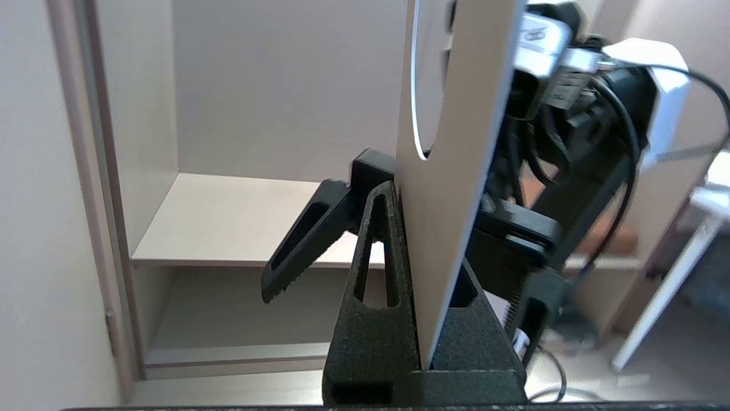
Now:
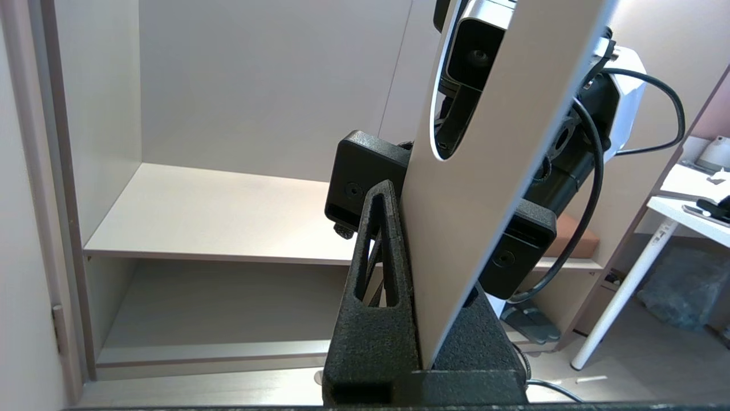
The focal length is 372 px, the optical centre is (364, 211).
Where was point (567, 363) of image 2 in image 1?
[607, 364]
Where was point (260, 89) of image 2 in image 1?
[288, 98]
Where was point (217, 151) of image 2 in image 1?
[248, 159]
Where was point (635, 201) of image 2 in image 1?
[675, 195]
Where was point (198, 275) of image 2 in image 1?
[233, 279]
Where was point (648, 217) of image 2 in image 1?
[691, 212]
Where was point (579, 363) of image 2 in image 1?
[619, 364]
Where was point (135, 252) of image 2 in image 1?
[176, 259]
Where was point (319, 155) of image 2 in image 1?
[346, 159]
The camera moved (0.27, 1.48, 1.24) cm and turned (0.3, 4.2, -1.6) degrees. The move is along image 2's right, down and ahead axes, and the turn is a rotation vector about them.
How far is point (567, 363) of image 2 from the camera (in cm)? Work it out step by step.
Same point in image 1: (607, 364)
Lens distortion: small
Corrected for the turn = (607, 364) rotated by (-0.3, -4.2, 1.6) degrees = (566, 366)
Shift in y = 366 - 363 = 3 px, too small to triangulate
Estimated depth ~ 128.2 cm
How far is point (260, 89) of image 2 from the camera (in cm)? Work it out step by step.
Same point in image 1: (288, 98)
Lens distortion: small
Corrected for the turn = (288, 98) rotated by (-0.3, -4.2, 1.6) degrees = (262, 96)
Shift in y = 96 - 89 = 7 px, too small to triangulate
Estimated depth ~ 104.4 cm
